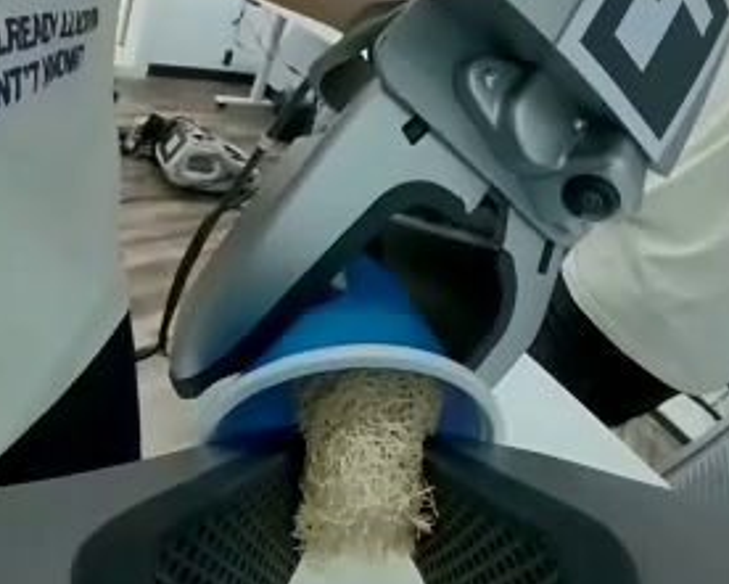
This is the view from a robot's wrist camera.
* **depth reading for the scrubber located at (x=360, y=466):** 99 mm
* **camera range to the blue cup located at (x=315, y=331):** 108 mm
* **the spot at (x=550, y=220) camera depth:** 125 mm
